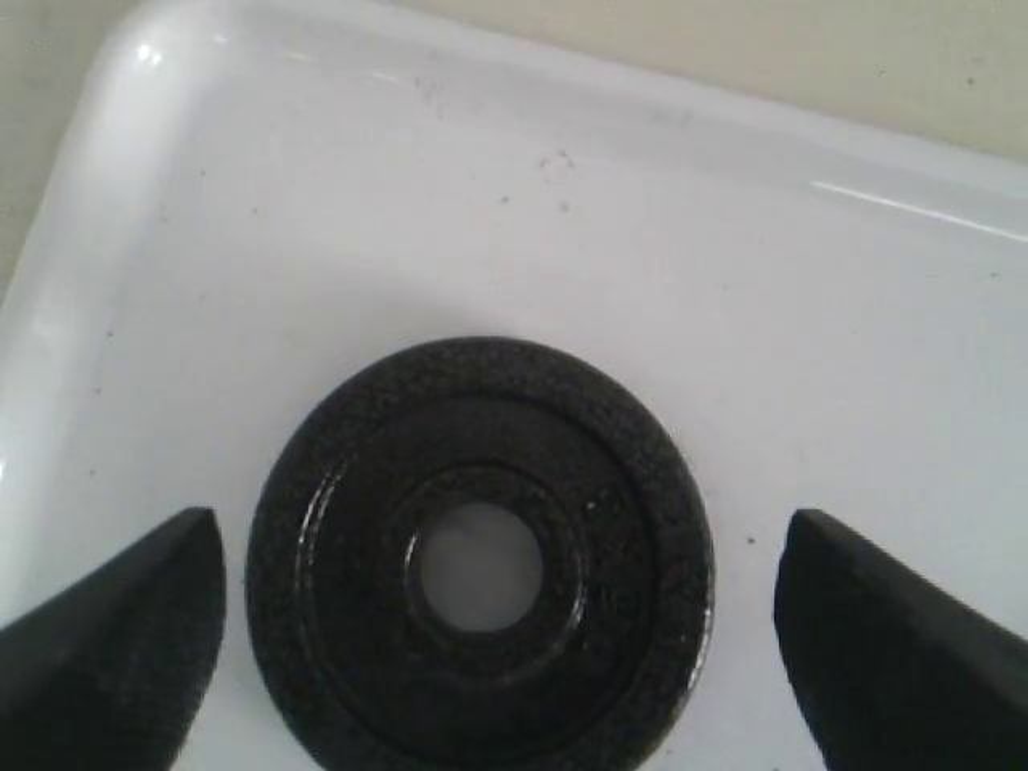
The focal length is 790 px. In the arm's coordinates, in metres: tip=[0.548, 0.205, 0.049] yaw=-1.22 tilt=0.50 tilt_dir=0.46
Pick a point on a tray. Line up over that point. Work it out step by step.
Tray: pixel (484, 211)
Spot straight below the gripper: (516, 539)
Gap right in the image ≈ -0.009 m
Gap up in the image ≈ 0.071 m
Image right, in the arm's axes = (cos(yaw), sin(yaw)) = (cos(-1.22), sin(-1.22)) = (0.344, -0.939)
Image up, in the arm's axes = (-sin(yaw), cos(yaw)) = (0.939, 0.344)
Move = gap right × image right + gap up × image up = -0.009 × (0.344, -0.939) + 0.071 × (0.939, 0.344) = (0.064, 0.033) m
Target = tip + move = (0.548, 0.205) + (0.064, 0.033) = (0.612, 0.238) m
Length of the move = √(0.064² + 0.033²) = 0.072 m
Lined up before moving (within 0.02 m)? 0.072 ≥ 0.02, so no
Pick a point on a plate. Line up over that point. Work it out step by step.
Plate: pixel (635, 530)
Spot straight below the gripper: (516, 539)
Gap right in the image ≈ 0.022 m
Gap up in the image ≈ 0.003 m
Image right, in the arm's axes = (cos(yaw), sin(yaw)) = (cos(-1.22), sin(-1.22)) = (0.344, -0.939)
Image up, in the arm's axes = (-sin(yaw), cos(yaw)) = (0.939, 0.344)
Move = gap right × image right + gap up × image up = 0.022 × (0.344, -0.939) + 0.003 × (0.939, 0.344) = (0.010, -0.020) m
Target = tip + move = (0.548, 0.205) + (0.010, -0.020) = (0.558, 0.185) m
Length of the move = √(0.010² + (-0.020)²) = 0.022 m
Lined up before moving (within 0.02 m)? 0.022 ≥ 0.02, so no
